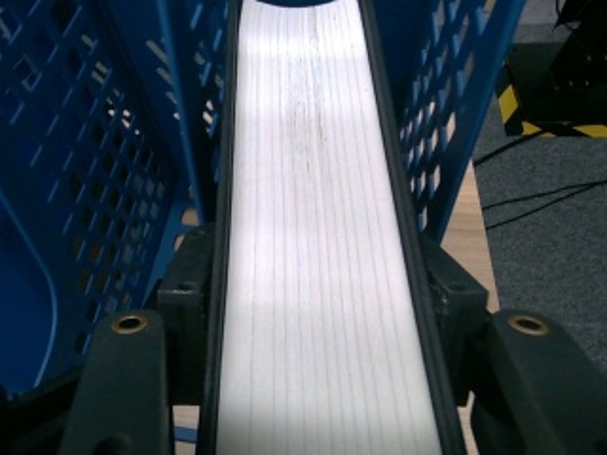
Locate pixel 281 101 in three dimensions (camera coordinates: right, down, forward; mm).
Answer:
(-6, -33, 109)

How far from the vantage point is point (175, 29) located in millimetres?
105

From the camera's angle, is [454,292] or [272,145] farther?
[272,145]

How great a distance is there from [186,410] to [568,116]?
4.139ft

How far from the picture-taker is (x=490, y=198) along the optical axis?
106.5 cm

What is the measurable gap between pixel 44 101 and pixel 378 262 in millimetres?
166

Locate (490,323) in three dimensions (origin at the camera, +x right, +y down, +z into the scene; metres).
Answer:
(0.032, 0.017, 0.075)

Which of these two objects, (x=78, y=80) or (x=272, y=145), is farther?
(x=78, y=80)

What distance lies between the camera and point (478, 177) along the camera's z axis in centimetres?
109.3

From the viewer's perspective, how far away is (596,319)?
922 millimetres

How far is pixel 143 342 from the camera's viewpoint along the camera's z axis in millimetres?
64

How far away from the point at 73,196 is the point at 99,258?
0.041 metres

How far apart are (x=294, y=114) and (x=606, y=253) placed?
44.36 inches

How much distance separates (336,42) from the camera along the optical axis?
0.124 metres

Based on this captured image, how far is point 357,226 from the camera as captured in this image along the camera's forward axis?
0.090 m

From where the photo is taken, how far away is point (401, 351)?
0.076 meters

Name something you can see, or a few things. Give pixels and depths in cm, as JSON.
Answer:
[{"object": "dark-covered book", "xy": [317, 218], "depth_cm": 9.0}]

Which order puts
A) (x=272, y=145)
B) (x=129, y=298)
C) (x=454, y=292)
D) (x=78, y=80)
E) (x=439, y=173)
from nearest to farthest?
(x=454, y=292), (x=272, y=145), (x=439, y=173), (x=78, y=80), (x=129, y=298)
